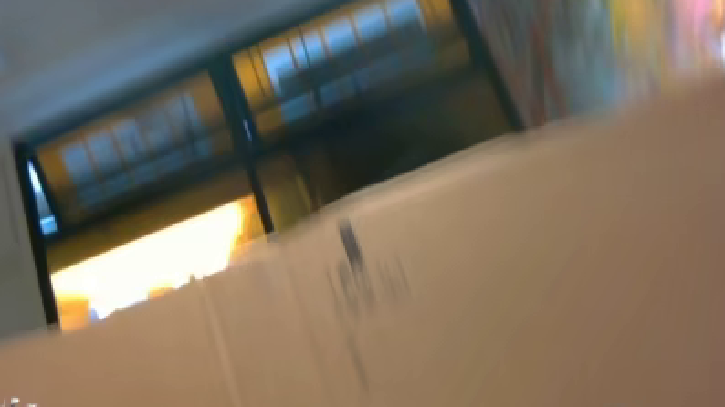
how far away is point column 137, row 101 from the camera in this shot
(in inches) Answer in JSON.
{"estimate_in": 126.7}
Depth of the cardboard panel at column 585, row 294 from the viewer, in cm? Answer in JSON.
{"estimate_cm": 78.9}
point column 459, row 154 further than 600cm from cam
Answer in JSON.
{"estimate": false}
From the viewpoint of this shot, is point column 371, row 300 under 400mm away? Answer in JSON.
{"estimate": false}
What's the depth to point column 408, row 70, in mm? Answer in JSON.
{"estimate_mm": 2892}
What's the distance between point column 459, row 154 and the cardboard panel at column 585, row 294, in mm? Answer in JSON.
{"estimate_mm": 2025}
